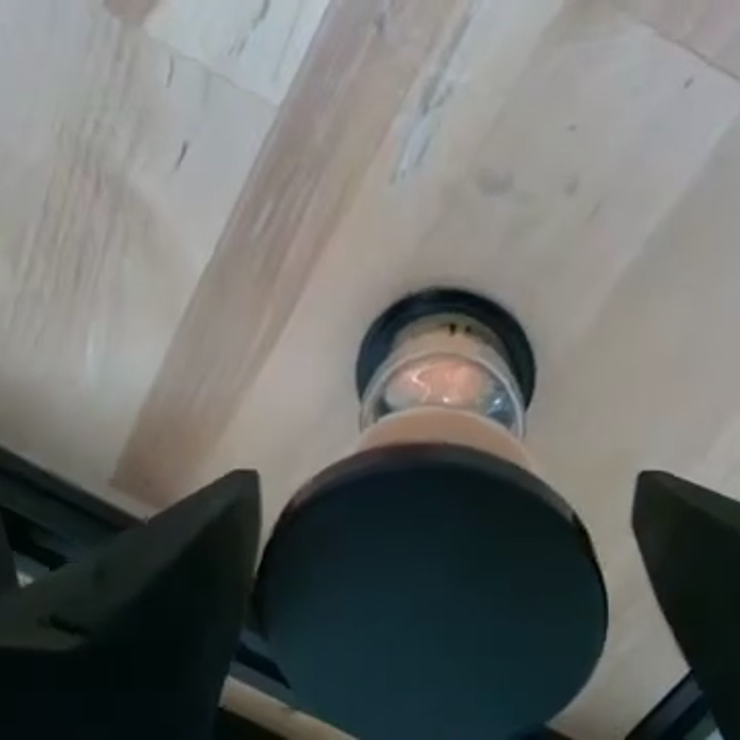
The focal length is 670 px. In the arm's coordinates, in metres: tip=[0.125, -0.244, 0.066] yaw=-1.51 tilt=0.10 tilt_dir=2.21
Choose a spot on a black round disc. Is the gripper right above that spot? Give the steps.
Black round disc: pixel (430, 595)
Spot straight below the gripper: (445, 493)
Gap right in the image ≈ -0.002 m
Gap up in the image ≈ 0.003 m
Image right, in the arm's axes = (cos(yaw), sin(yaw)) = (cos(-1.51), sin(-1.51)) = (0.061, -0.998)
Image up, in the arm's axes = (-sin(yaw), cos(yaw)) = (0.998, 0.061)
Move = gap right * image right + gap up * image up = -0.002 * (0.061, -0.998) + 0.003 * (0.998, 0.061) = (0.003, 0.002) m
New position = tip + move = (0.125, -0.244) + (0.003, 0.002) = (0.128, -0.242) m
Length of the move = sqrt(0.003^2 + 0.002^2) = 0.004 m
Lined up (within 0.02 m)? 0.004 < 0.02, so yes
